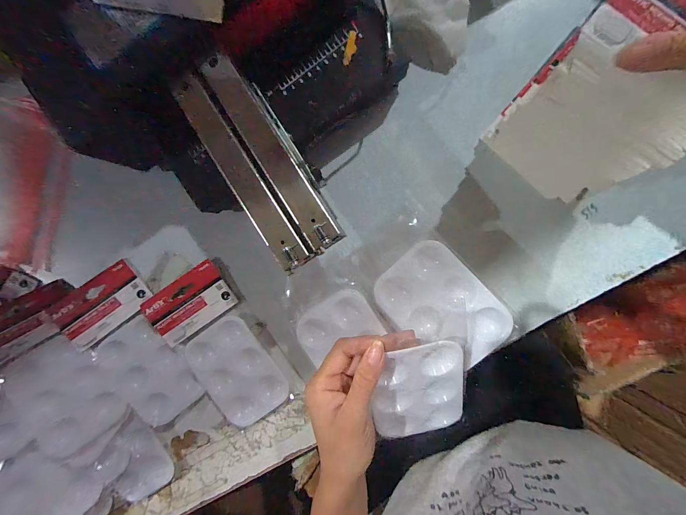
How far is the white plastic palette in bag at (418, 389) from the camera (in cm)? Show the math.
Opposite edges: (418, 345), (418, 434)
Physical size ≈ 8.0 cm
Size in the image = 434 - 345 = 89 px
Focal length ≈ 290 px
Depth = focal length * physical size / size in the image = 290 * 8.0 / 89 = 26.1 cm
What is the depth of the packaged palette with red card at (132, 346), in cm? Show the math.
Opposite edges: (82, 286), (183, 412)
Physical size ≈ 19.5 cm
Size in the image = sqrt((183 - 82)^2 + (412 - 286)^2) = 161 px
Depth = focal length * physical size / size in the image = 290 * 19.5 / 161 = 35.1 cm
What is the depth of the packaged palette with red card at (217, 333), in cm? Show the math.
Opposite edges: (173, 281), (272, 411)
Physical size ≈ 19.7 cm
Size in the image = sqrt((272 - 173)^2 + (411 - 281)^2) = 163 px
Depth = focal length * physical size / size in the image = 290 * 19.7 / 163 = 35.0 cm
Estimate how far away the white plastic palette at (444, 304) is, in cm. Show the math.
Opposite edges: (396, 261), (488, 355)
Physical size ≈ 12.9 cm
Size in the image = sqrt((488 - 396)^2 + (355 - 261)^2) = 132 px
Depth = focal length * physical size / size in the image = 290 * 12.9 / 132 = 28.3 cm
